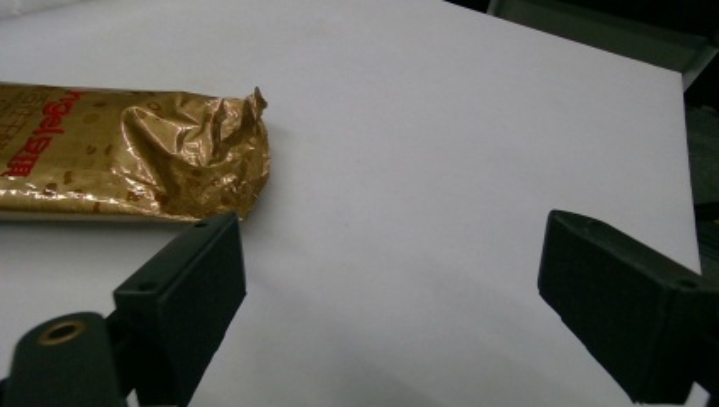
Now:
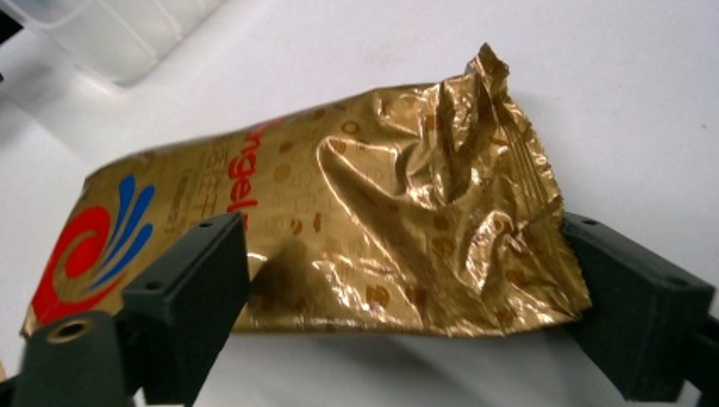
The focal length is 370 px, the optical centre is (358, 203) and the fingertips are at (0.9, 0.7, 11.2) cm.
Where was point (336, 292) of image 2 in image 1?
[107, 188]
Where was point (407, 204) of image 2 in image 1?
[178, 159]
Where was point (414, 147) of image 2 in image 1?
[193, 129]
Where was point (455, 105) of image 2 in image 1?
[227, 114]
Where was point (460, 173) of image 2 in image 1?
[220, 152]
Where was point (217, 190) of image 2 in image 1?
[28, 118]
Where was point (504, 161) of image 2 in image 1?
[249, 153]
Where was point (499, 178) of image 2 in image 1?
[242, 160]
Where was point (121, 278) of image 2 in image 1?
out of view
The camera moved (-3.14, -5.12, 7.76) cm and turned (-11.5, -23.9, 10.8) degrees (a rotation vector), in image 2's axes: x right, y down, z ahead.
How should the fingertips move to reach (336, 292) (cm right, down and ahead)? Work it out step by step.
Match in image 1: (107, 188)
Lens distortion: small
Corrected for the turn = (107, 188) rotated by (11.5, 23.9, -10.8) degrees = (283, 148)
Parallax in y = 148 - 292 = -144 px
Pixels from centre = 148 - 203 = -55 px
Depth = (focal length * move down - pixels from centre * move ahead) / parallax = (370 * (-5.12) - (-55) * 7.76) / (-144) = (-1894.4 - (-426.8)) / (-144) = -1467.6 / (-144) = 10.2 cm
Right of the camera = (x - centre x) * depth / focal length = (336 - 358) * 10.2 / 370 = -0.6 cm
Down from the camera = (y - centre y) * depth / focal length = (292 - 203) * 10.2 / 370 = 2.5 cm
From the fingertips = (right, down, depth) - fingertips = (-0.6, 2.5, 10.2) - (0.9, 0.7, 11.2) = (-1.5, 1.8, -1.0) cm
Between the fingers? maybe
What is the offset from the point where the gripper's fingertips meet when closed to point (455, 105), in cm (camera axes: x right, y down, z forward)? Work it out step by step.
Match in image 1: (227, 114)
Lens distortion: small
Corrected for the turn = (227, 114) rotated by (11.5, 23.9, -10.8) degrees = (362, 51)
Parallax in x = 362 - 455 = -93 px
Pixels from centre = 362 - 358 = 4 px
Depth = (focal length * move right - pixels from centre * move ahead) / parallax = (370 * (-3.14) - 4 * 7.76) / (-93) = (-1161.8 - 31.04) / (-93) = -1192.84 / (-93) = 12.8 cm
Right of the camera = (x - centre x) * depth / focal length = (455 - 358) * 12.8 / 370 = 3.4 cm
Down from the camera = (y - centre y) * depth / focal length = (105 - 203) * 12.8 / 370 = -3.4 cm
From the fingertips = (right, down, depth) - fingertips = (3.4, -3.4, 12.8) - (0.9, 0.7, 11.2) = (2.5, -4.1, 1.6) cm
Between the fingers? no
